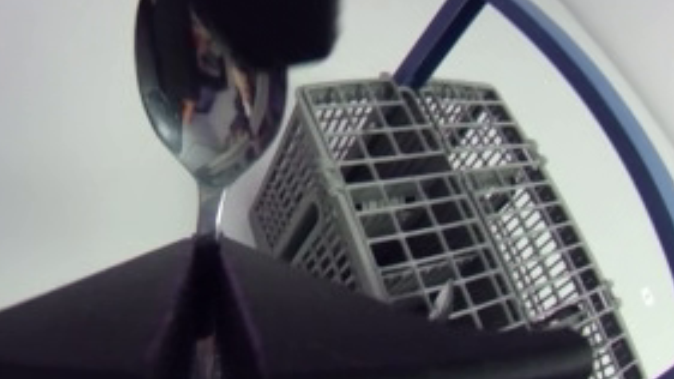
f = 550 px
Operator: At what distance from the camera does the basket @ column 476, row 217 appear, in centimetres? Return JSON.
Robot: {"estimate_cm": 27.3}
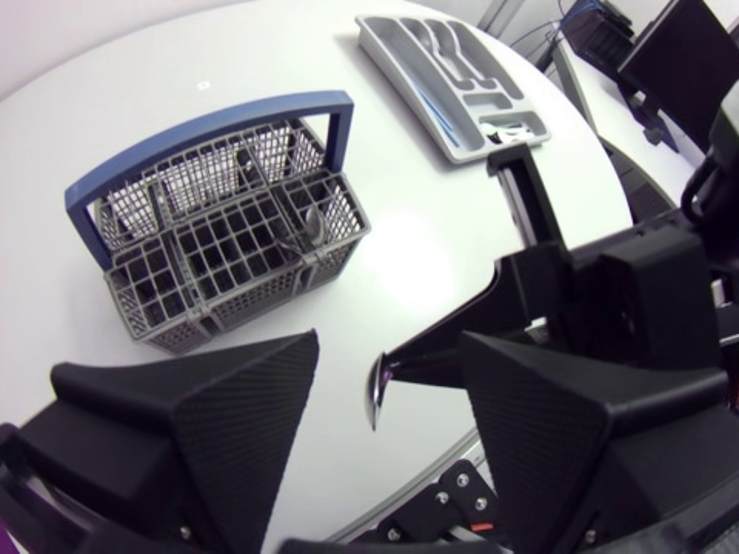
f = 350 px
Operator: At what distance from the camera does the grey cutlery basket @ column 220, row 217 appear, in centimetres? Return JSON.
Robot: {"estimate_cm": 26.0}
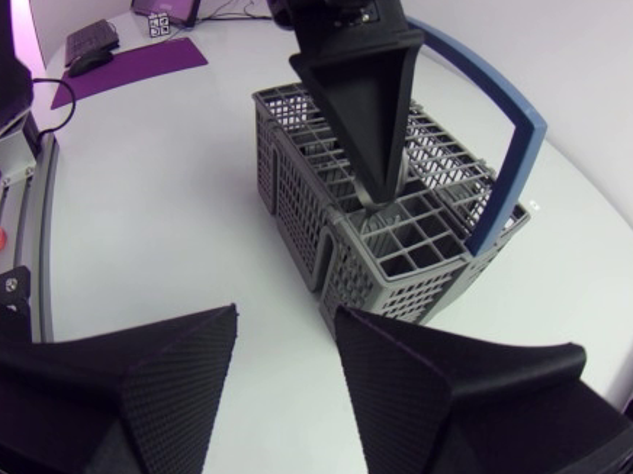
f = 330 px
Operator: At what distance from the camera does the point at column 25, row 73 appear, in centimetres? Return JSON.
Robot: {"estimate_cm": 24.7}
